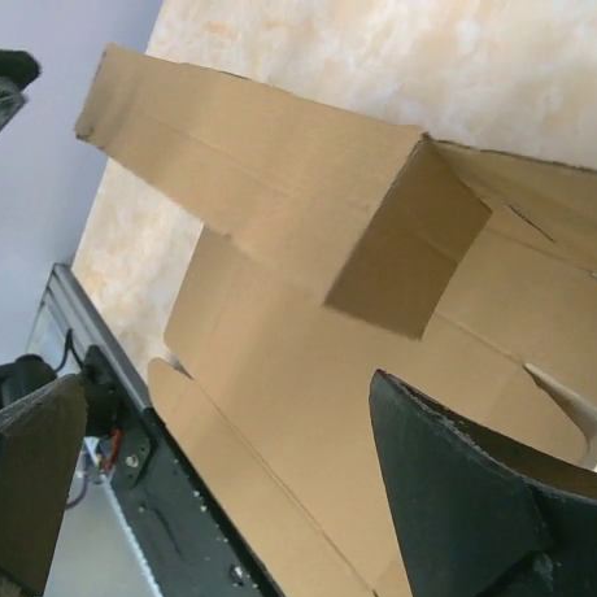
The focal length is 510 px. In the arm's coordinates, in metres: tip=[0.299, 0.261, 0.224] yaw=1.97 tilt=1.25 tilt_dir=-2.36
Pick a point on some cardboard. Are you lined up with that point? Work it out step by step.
Cardboard: pixel (343, 200)
Going straight down, the gripper lands at: (508, 403)
Gap right in the picture ≈ 0.022 m (measured in the arm's xy plane; from this camera angle, the point appears left of the landing spot)
Gap up in the picture ≈ 0.060 m
Picture right, in the arm's axes = (cos(yaw), sin(yaw)) = (cos(1.97), sin(1.97)) = (-0.389, 0.921)
Picture up, in the arm's axes = (-sin(yaw), cos(yaw)) = (-0.921, -0.389)
Move = gap right × picture right + gap up × picture up = 0.022 × (-0.389, 0.921) + 0.060 × (-0.921, -0.389) = (-0.064, -0.003) m
Goal = tip + move = (0.299, 0.261) + (-0.064, -0.003) = (0.235, 0.258) m
Distance to move = √((-0.064)² + (-0.003)²) = 0.064 m
Lined up (within 0.02 m)? 0.064 ≥ 0.02, so no
